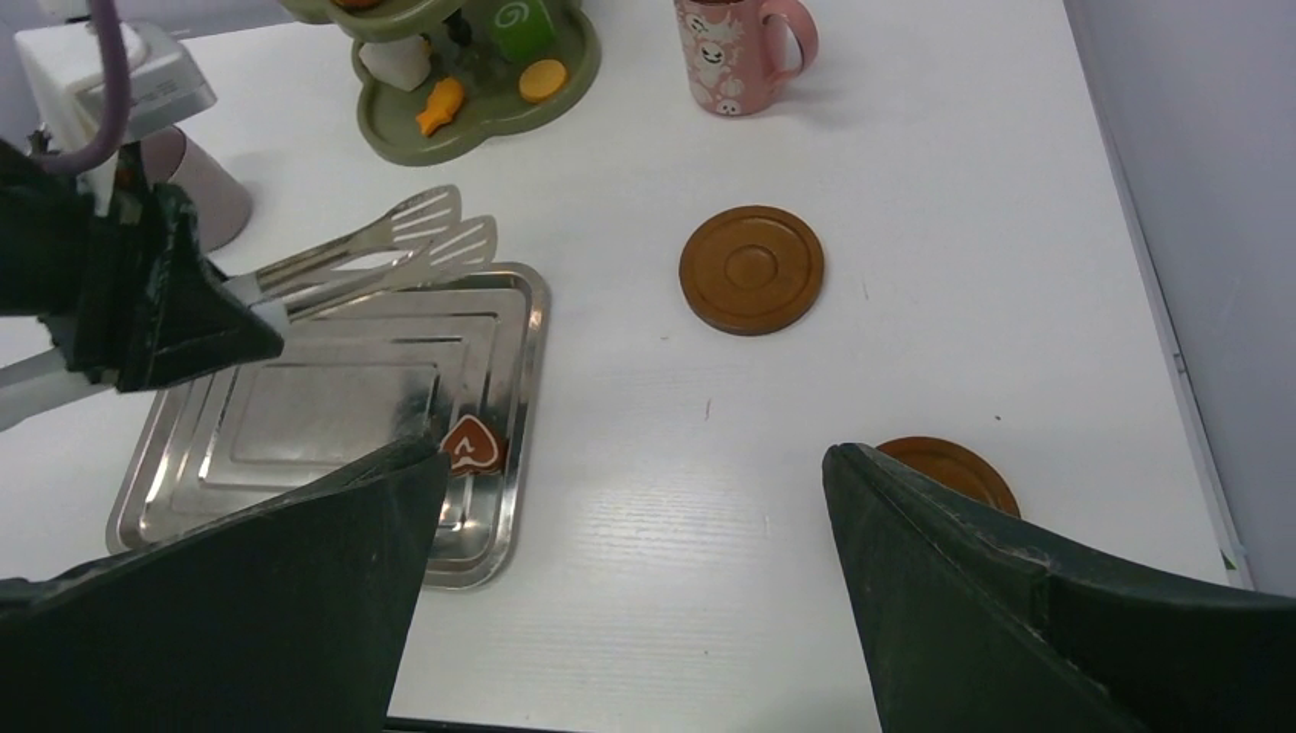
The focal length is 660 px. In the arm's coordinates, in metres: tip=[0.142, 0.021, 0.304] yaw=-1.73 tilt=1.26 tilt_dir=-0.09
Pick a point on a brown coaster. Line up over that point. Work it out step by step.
Brown coaster: at (754, 252)
Where the gripper would land: (731, 562)
Offset right in the picture: about 0.026 m
Offset up in the picture: about 0.228 m
Picture right, in the arm's axes = (cos(yaw), sin(yaw)) = (cos(-1.73), sin(-1.73)) = (-0.159, -0.987)
Picture up, in the arm's axes = (-sin(yaw), cos(yaw)) = (0.987, -0.159)
Move = offset right * picture right + offset up * picture up = 0.026 * (-0.159, -0.987) + 0.228 * (0.987, -0.159) = (0.221, -0.062) m
New position = tip + move = (0.142, 0.021) + (0.221, -0.062) = (0.363, -0.041) m
Length of the move = sqrt(0.221^2 + (-0.062)^2) = 0.230 m
Already lined up (within 0.02 m)? 0.230 >= 0.02, so no
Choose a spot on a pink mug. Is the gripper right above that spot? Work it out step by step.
Pink mug: at (731, 34)
Where the gripper would land: (731, 562)
Offset right in the picture: about 0.020 m
Offset up in the picture: about 0.371 m
Picture right, in the arm's axes = (cos(yaw), sin(yaw)) = (cos(-1.73), sin(-1.73)) = (-0.159, -0.987)
Picture up, in the arm's axes = (-sin(yaw), cos(yaw)) = (0.987, -0.159)
Move = offset right * picture right + offset up * picture up = 0.020 * (-0.159, -0.987) + 0.371 * (0.987, -0.159) = (0.363, -0.079) m
New position = tip + move = (0.142, 0.021) + (0.363, -0.079) = (0.505, -0.058) m
Length of the move = sqrt(0.363^2 + (-0.079)^2) = 0.371 m
Lined up (within 0.02 m)? 0.371 >= 0.02, so no
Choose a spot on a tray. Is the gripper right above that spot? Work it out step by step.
Tray: at (416, 358)
Where the gripper would land: (731, 562)
Offset right in the picture: about -0.250 m
Offset up in the picture: about 0.162 m
Picture right, in the arm's axes = (cos(yaw), sin(yaw)) = (cos(-1.73), sin(-1.73)) = (-0.159, -0.987)
Picture up, in the arm's axes = (-sin(yaw), cos(yaw)) = (0.987, -0.159)
Move = offset right * picture right + offset up * picture up = -0.250 * (-0.159, -0.987) + 0.162 * (0.987, -0.159) = (0.200, 0.221) m
New position = tip + move = (0.142, 0.021) + (0.200, 0.221) = (0.342, 0.242) m
Length of the move = sqrt(0.200^2 + 0.221^2) = 0.298 m
Lined up (within 0.02 m)? 0.298 >= 0.02, so no
